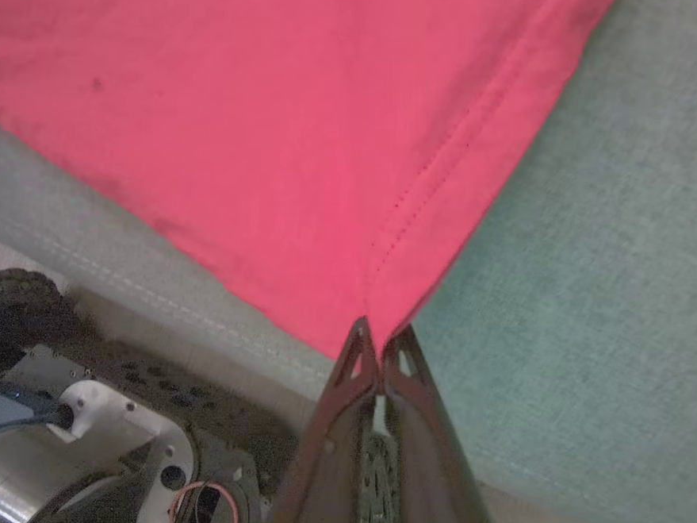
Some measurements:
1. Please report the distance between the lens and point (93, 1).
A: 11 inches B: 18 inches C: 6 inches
C
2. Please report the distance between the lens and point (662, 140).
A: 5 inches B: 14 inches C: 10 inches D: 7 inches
A
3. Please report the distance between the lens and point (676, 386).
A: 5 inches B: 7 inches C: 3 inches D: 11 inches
A
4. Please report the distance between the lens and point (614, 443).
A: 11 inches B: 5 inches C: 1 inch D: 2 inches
B
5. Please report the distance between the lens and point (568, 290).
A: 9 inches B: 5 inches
B
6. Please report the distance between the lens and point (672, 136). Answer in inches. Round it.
5 inches
